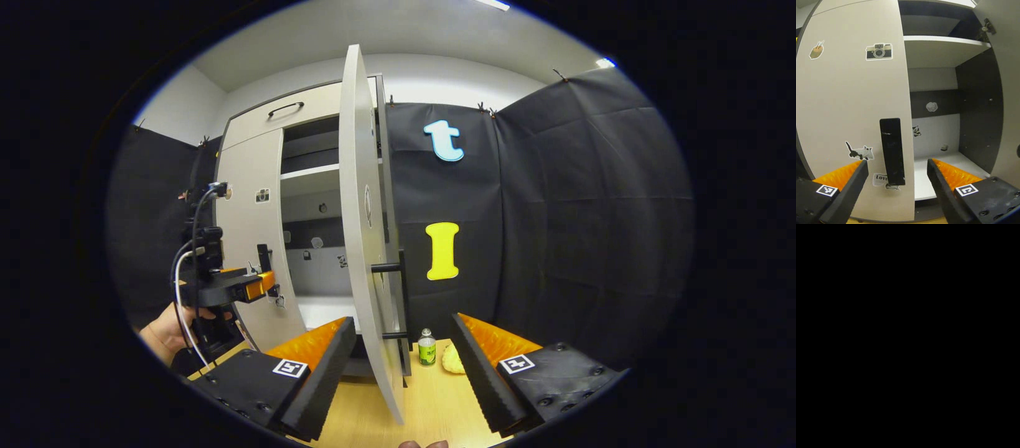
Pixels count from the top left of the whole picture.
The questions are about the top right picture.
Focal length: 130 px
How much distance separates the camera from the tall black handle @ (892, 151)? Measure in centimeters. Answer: About 18.3 centimetres.
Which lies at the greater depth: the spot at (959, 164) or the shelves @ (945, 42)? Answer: The spot at (959, 164).
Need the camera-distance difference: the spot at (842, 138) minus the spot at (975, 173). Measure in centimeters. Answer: About -14.3 centimetres.
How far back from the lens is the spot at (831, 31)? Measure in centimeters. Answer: About 18.1 centimetres.
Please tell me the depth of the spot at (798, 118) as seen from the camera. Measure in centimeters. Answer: About 19.1 centimetres.
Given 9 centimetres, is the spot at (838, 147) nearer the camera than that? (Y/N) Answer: N.
